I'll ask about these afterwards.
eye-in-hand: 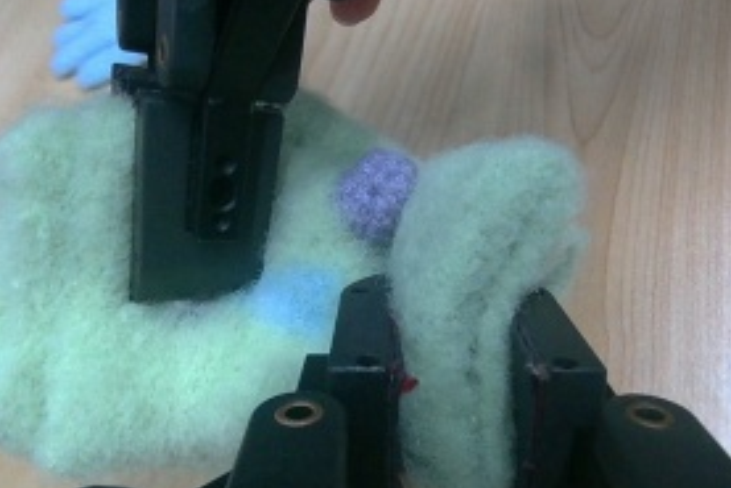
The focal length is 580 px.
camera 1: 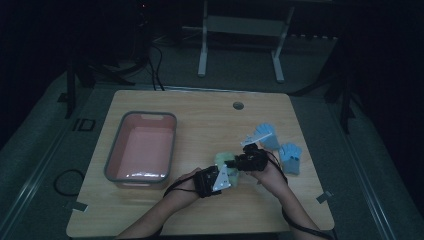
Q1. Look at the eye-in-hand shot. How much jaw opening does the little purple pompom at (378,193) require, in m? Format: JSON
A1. {"result_m": 0.011}

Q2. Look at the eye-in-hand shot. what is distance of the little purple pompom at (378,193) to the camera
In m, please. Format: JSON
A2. {"result_m": 0.091}

